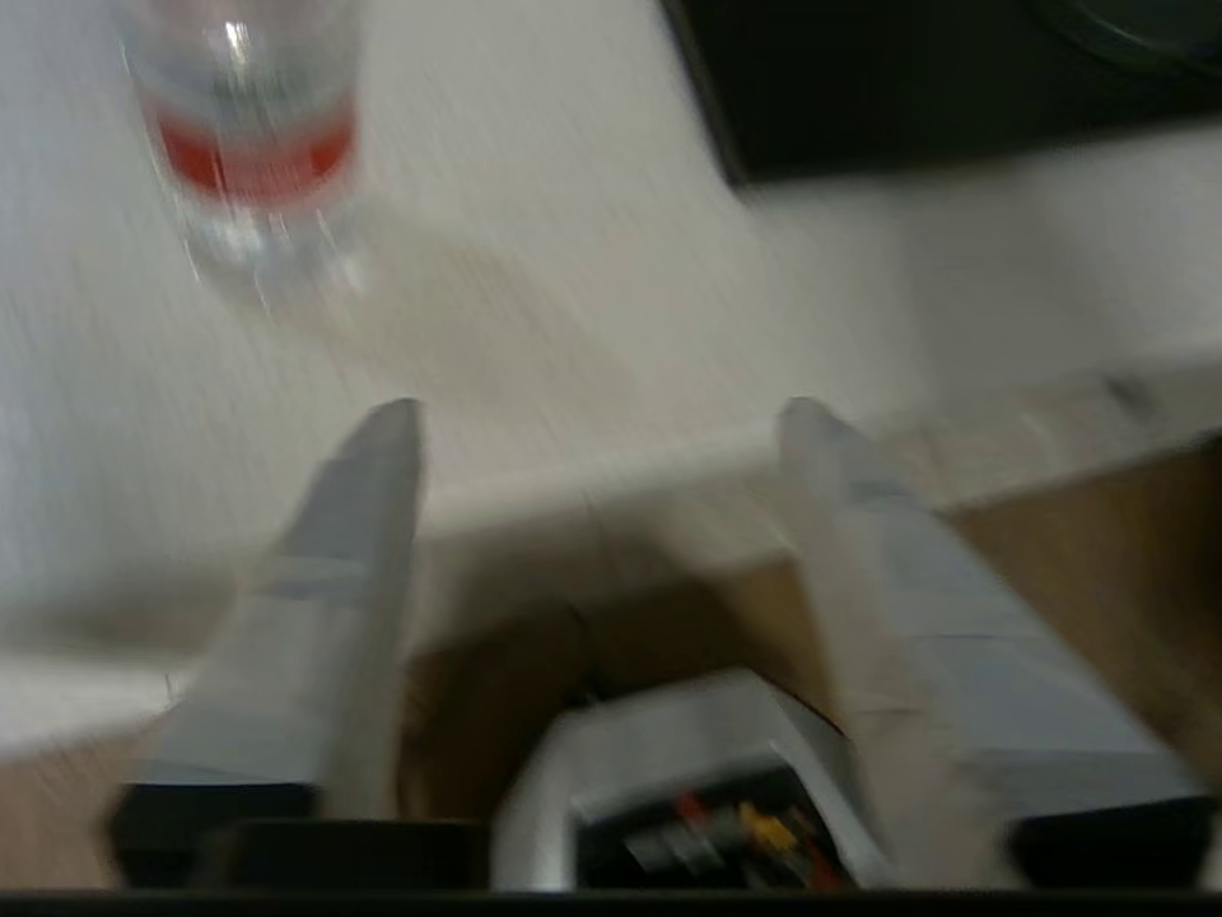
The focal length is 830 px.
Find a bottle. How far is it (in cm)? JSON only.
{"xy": [255, 139], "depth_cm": 23.7}
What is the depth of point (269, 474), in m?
0.304
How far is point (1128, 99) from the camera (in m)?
0.443
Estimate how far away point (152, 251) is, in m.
0.318
